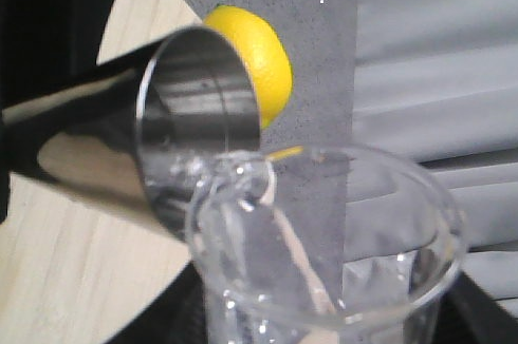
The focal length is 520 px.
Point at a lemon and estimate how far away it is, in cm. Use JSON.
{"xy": [251, 35], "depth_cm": 33.4}
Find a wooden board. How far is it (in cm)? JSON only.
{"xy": [70, 270], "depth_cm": 25.3}
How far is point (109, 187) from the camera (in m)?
0.112
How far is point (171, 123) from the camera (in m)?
0.121
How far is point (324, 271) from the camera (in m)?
0.106
